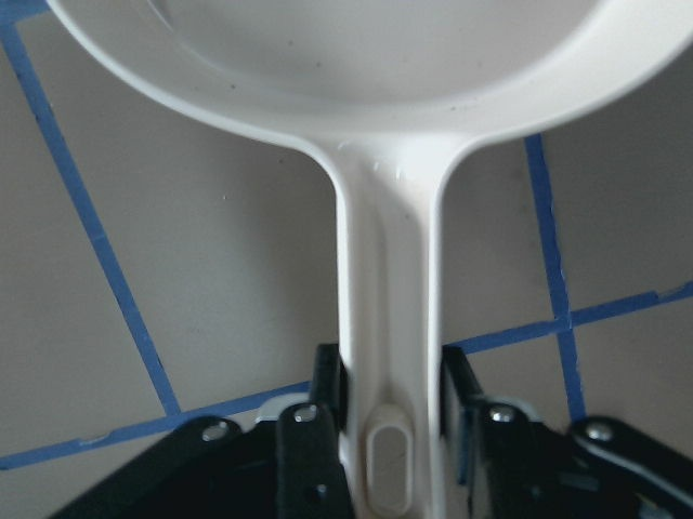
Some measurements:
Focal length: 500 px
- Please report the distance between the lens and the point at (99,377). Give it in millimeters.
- Approximately 288 mm.
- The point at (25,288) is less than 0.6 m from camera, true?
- Yep.
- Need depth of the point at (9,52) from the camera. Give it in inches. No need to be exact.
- Approximately 10 in.
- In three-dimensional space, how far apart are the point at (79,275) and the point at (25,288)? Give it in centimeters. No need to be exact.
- Approximately 3 cm.
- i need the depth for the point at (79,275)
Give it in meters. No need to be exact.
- Approximately 0.27 m.
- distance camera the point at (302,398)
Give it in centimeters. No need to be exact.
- Approximately 12 cm.
